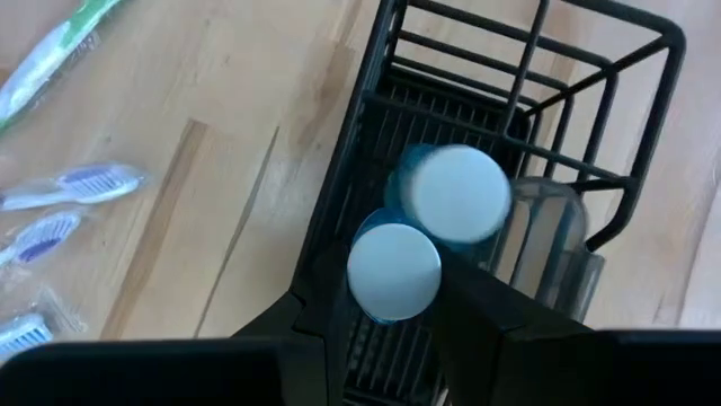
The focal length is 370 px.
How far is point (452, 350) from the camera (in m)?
0.081
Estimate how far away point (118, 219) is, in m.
0.182
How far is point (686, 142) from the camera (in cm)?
18.7
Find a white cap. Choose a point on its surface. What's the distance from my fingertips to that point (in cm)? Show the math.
Where the fingertips would meet: at (394, 262), depth ≈ 10.9 cm
White cap: at (394, 259), depth ≈ 8.3 cm
Forward = object depth - fingertip depth = 8.3 - 10.9 = -2.6 cm
Right of the fingertips ≈ -0.2 cm
Down from the fingertips ≈ -0.5 cm
Total distance = √(forward² + right² + down²) = √((-2.6)² + (-0.2)² + (-0.5)²) = 2.7 cm
